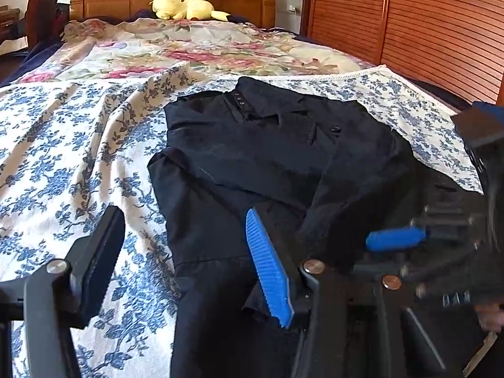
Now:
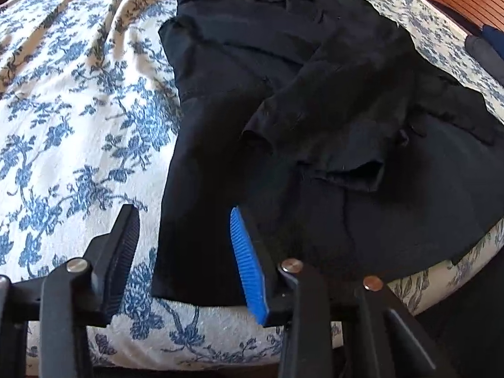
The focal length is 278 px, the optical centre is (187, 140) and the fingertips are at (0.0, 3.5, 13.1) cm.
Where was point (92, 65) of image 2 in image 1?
[78, 207]
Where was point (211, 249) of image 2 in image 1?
out of view
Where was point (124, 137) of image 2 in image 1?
[117, 312]
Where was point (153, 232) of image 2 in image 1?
out of view
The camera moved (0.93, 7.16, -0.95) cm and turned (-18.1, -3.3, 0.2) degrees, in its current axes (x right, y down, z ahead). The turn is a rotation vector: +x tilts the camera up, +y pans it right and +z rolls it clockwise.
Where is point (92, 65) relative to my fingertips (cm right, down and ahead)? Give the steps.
Match in image 1: (78, 207)
Lens distortion: too large to triangulate
Estimated depth ≈ 31.3 cm
Right of the camera ≈ -11.4 cm
Down from the camera ≈ -9.1 cm
From the fingertips = (right, down, depth) − fingertips = (-11.4, -9.1, 31.3) − (0.0, 3.5, 13.1) = (-11.4, -12.6, 18.2) cm
Would closing now pinch that exact spot? no
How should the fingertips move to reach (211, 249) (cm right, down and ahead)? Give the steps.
Match in image 1: out of view, so can't triangulate
Estimated depth ≈ 12.8 cm
Right of the camera ≈ 1.2 cm
Down from the camera ≈ 5.3 cm
From the fingertips = (right, down, depth) − fingertips = (1.2, 5.3, 12.8) − (0.0, 3.5, 13.1) = (1.2, 1.8, -0.3) cm
Would closing now pinch that exact spot? maybe
